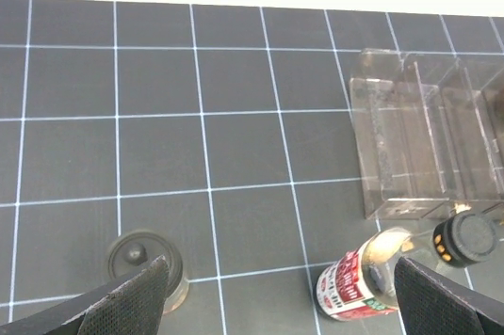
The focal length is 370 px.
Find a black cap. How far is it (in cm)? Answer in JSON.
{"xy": [464, 241], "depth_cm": 20.6}
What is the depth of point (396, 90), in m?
0.559
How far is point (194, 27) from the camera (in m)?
0.525
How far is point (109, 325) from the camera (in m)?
0.100
